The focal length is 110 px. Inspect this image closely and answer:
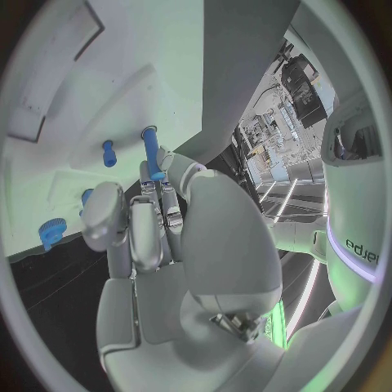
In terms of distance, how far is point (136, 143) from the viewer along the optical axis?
0.414 feet

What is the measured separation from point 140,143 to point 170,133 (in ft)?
0.166

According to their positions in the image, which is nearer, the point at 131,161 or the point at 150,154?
the point at 150,154

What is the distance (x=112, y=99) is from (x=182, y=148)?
0.638 feet

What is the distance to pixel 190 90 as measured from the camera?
0.111 meters

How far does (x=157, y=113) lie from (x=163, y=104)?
0.012 m

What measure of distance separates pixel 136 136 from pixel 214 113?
6.08 inches

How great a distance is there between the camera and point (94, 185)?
12.6 centimetres

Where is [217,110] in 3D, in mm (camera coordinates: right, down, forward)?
(49, -134, 190)

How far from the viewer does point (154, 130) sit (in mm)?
119

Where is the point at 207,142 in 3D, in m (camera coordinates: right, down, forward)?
(0.045, -0.132, 0.325)

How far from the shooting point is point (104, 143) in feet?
0.288

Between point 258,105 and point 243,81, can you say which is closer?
point 243,81

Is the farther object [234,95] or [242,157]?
[242,157]

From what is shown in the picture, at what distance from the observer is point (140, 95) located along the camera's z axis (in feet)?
0.254

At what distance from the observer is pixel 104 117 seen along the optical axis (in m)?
0.067

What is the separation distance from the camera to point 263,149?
3078 millimetres
